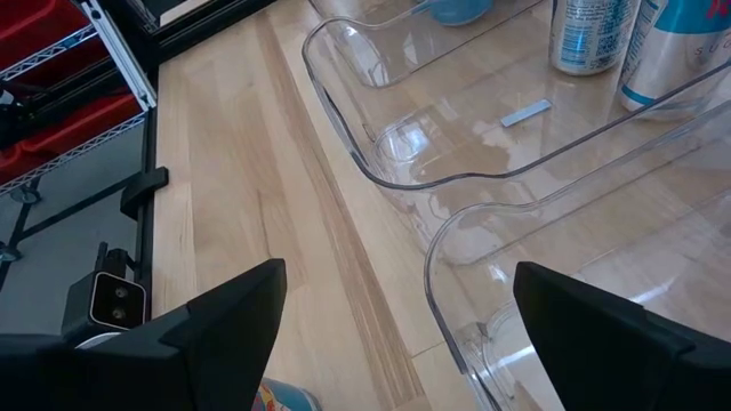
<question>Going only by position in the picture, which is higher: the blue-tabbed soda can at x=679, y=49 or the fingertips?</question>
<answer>The blue-tabbed soda can at x=679, y=49.</answer>
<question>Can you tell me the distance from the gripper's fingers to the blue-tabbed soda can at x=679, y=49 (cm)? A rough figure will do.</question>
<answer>About 22 centimeters.</answer>
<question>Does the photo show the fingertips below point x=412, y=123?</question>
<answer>Yes.</answer>
